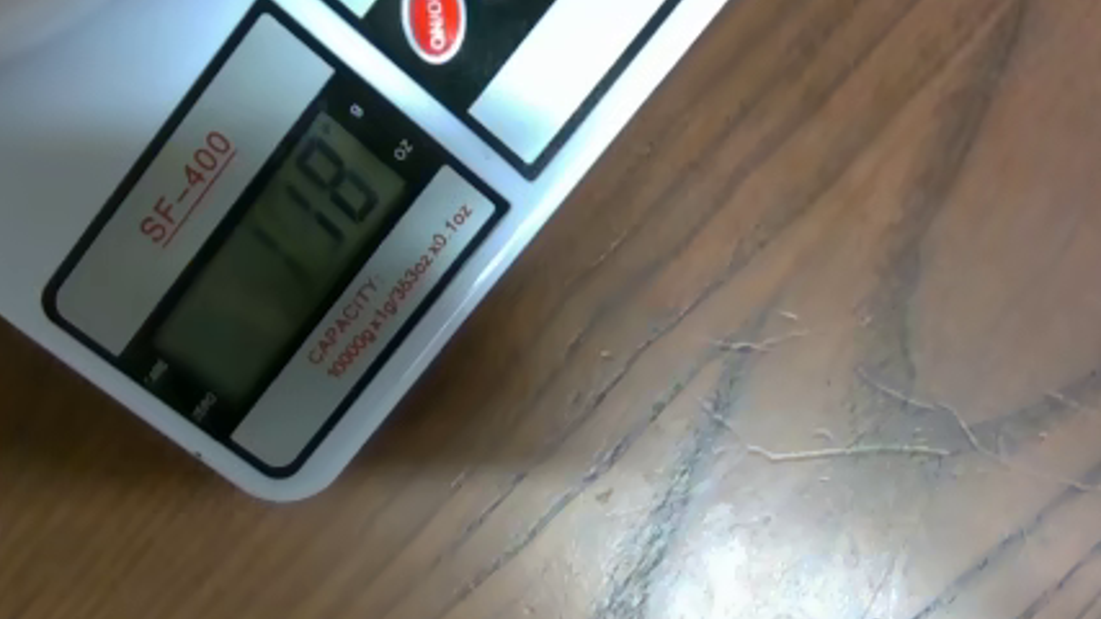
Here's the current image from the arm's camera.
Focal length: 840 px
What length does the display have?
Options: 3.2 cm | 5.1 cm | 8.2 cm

5.1 cm

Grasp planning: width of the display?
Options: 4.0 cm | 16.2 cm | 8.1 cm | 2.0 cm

2.0 cm

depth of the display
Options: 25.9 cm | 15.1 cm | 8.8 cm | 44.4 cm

15.1 cm

